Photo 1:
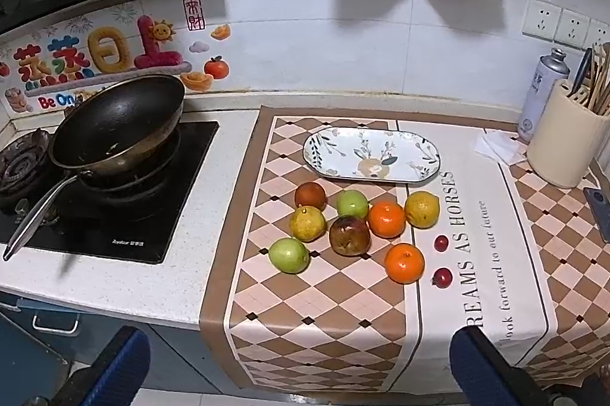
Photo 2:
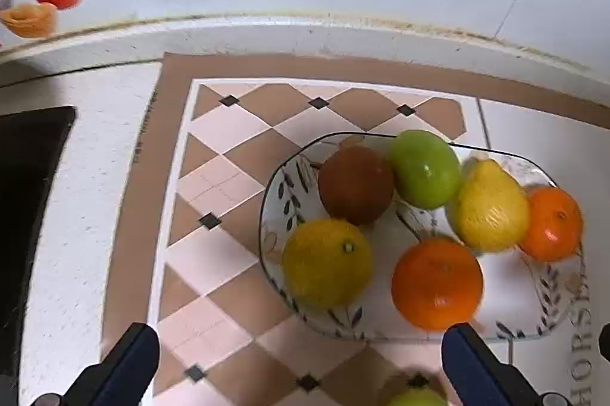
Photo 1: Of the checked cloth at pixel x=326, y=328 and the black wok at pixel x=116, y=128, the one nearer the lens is the checked cloth.
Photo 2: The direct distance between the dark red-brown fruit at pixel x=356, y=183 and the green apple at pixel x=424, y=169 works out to 5.2 cm.
